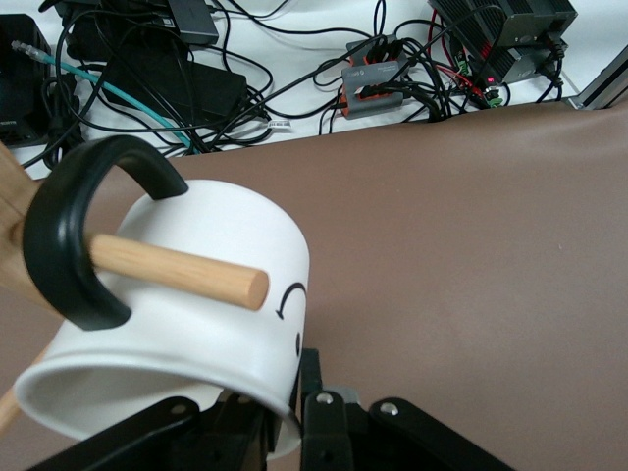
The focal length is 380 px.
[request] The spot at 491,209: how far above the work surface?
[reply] 0.0 inches.
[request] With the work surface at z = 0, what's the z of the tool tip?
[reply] 9.6 inches.
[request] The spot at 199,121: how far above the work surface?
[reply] 0.7 inches.
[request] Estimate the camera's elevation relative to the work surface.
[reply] 16.5 inches.
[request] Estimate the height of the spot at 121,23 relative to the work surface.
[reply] 1.7 inches.
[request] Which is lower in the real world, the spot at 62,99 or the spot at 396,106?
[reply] The spot at 396,106.
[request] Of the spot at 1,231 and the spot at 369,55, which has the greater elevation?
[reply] The spot at 1,231.
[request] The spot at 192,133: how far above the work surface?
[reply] 0.7 inches.
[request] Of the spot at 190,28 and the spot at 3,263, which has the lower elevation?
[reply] The spot at 190,28.
